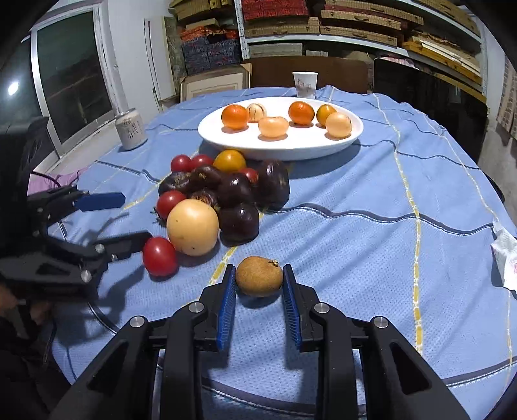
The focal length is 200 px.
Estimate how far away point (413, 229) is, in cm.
14.2
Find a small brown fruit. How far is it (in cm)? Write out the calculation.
Pixel: (258, 279)
Edges: (255, 297), (262, 257)
Size in the image = √((262 - 255)² + (297 - 257)²) = 41 px
True size ≈ 2.4 cm
Depth = focal length · true size / size in the image = 200 · 2.4 / 41 = 11.7 cm
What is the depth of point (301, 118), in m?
0.292
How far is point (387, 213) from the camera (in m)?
0.161
